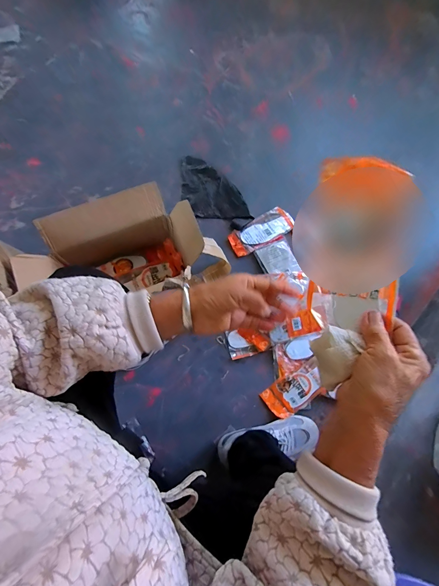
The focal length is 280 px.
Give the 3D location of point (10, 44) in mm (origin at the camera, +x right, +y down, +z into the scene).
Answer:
(-803, -953, 1075)

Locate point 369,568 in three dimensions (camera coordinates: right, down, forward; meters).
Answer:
(0.113, 0.206, 0.210)

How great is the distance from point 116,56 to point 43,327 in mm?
1320

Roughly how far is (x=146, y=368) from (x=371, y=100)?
1246 mm

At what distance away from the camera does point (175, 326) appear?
0.314 meters

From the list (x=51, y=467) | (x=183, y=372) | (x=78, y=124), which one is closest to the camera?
(x=51, y=467)

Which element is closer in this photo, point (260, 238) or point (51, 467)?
point (51, 467)

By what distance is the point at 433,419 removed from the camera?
1.921ft

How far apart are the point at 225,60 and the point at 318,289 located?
1218 millimetres

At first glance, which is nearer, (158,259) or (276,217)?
(158,259)

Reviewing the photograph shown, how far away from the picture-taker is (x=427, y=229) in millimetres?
944

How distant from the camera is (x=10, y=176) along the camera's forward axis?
0.880 meters

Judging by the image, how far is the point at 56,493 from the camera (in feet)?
0.598

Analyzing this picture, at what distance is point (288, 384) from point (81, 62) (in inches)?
55.33

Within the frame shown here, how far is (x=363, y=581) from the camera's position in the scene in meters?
0.216

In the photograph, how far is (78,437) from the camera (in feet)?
0.799

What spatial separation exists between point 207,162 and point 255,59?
546 millimetres

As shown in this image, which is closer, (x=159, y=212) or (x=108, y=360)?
(x=108, y=360)

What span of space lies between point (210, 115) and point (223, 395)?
0.980m

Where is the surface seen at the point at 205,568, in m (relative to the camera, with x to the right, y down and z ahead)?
(-0.015, 0.288, 0.292)

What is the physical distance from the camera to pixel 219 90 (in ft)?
3.537

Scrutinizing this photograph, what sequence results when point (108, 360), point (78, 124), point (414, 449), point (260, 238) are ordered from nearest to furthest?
point (108, 360) < point (414, 449) < point (260, 238) < point (78, 124)

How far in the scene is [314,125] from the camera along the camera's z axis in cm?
101.4
